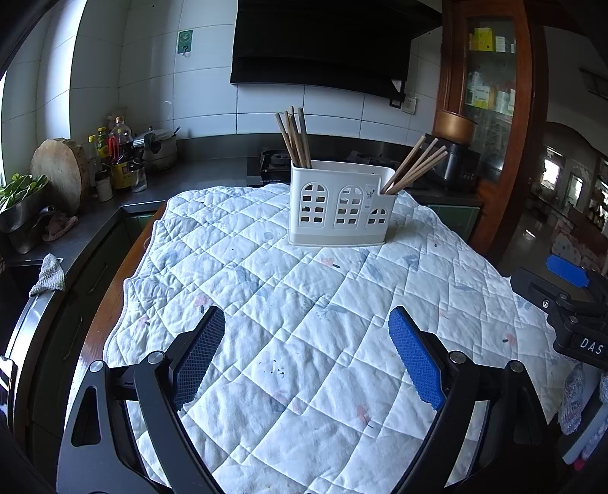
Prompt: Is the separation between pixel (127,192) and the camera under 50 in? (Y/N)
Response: Y

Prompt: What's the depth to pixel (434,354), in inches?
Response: Close to 2.7 in.

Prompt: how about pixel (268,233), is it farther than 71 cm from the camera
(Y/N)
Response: N

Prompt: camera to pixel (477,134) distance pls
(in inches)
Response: Roughly 37.5 in from the viewpoint.

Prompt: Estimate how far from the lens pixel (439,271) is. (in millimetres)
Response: Around 389 mm.

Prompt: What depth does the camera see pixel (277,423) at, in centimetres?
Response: Looks like 17.3 cm.

